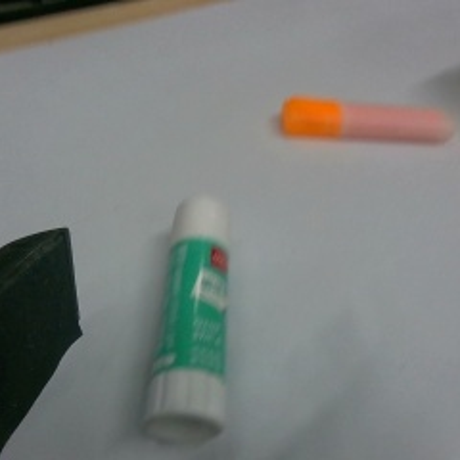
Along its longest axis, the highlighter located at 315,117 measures 4.6 in.
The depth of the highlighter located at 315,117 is 10.4 in.
